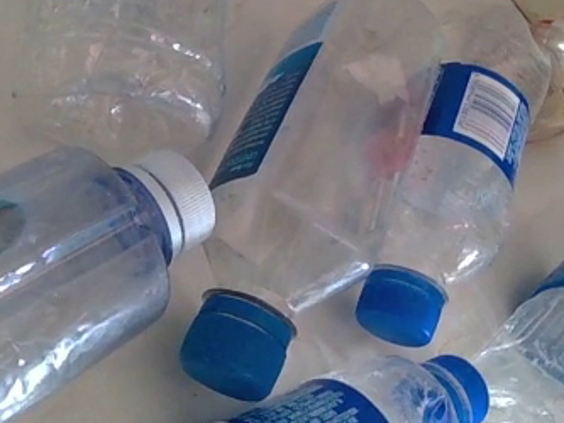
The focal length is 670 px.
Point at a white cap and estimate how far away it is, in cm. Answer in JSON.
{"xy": [166, 173], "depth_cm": 18.9}
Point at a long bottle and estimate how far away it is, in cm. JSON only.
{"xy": [7, 286], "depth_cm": 14.7}
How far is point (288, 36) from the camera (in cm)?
28.9
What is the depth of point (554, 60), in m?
0.318
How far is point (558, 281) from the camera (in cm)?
31.3
